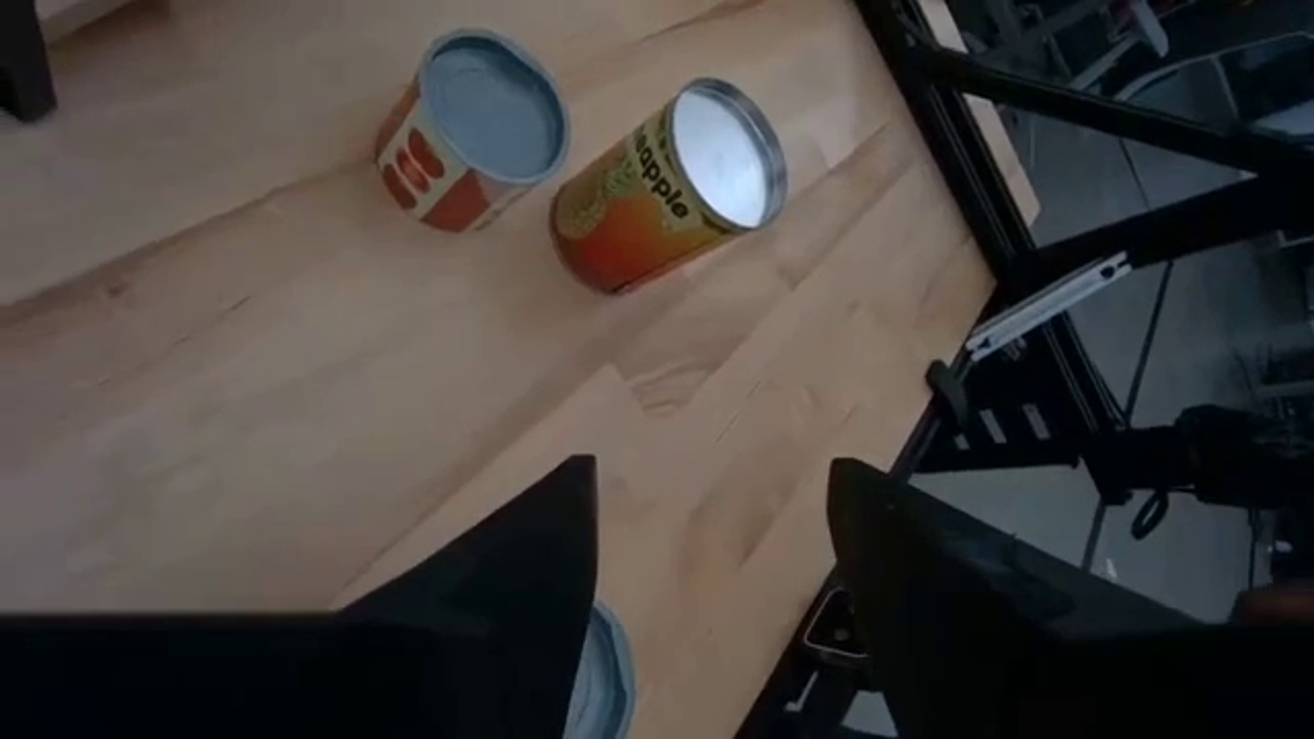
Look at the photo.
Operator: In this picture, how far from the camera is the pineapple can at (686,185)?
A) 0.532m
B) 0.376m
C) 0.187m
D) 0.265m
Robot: D
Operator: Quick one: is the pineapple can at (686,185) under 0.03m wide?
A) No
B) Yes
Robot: A
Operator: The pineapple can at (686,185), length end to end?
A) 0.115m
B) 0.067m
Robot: A
